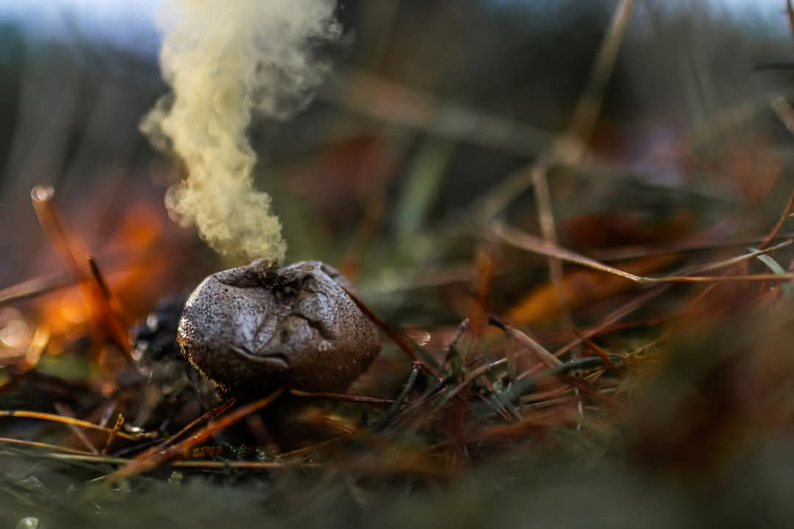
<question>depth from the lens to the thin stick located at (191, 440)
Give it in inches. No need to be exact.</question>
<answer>Approx. 6 in.</answer>
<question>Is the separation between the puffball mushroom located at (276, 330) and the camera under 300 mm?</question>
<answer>Yes.</answer>
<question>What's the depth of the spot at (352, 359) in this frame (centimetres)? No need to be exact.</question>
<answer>Approx. 16 cm.</answer>
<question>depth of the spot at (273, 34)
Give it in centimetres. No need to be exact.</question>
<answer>Approx. 17 cm.</answer>
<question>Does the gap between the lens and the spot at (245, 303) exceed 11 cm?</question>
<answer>Yes.</answer>
